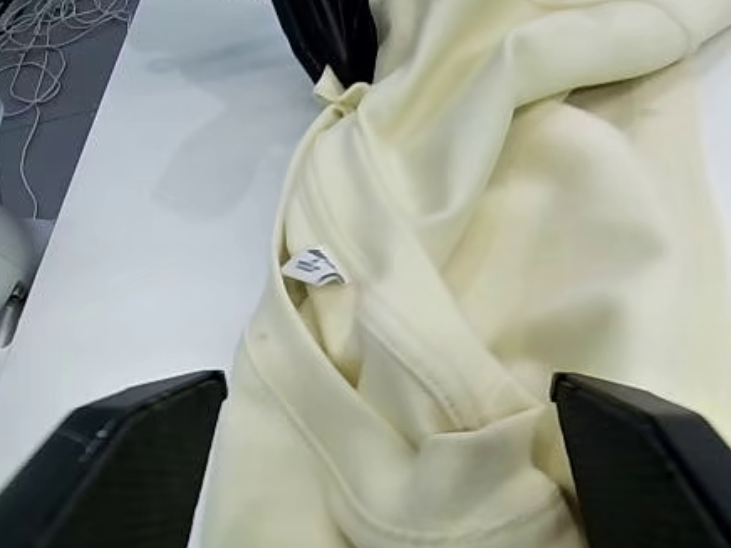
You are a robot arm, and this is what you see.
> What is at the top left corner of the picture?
It is a tangle of thin cords lying on a dark floor.
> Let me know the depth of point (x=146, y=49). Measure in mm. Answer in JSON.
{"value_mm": 281}
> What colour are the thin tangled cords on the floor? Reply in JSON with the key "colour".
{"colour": "white"}
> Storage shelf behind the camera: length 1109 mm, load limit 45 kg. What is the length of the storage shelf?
1109 mm
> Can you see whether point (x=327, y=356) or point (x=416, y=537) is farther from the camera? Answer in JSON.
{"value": "point (x=327, y=356)"}
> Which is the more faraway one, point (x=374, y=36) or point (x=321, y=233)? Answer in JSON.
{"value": "point (x=374, y=36)"}
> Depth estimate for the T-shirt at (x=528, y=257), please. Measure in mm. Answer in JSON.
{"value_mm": 135}
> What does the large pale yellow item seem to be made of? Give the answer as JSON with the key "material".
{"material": "fabric"}
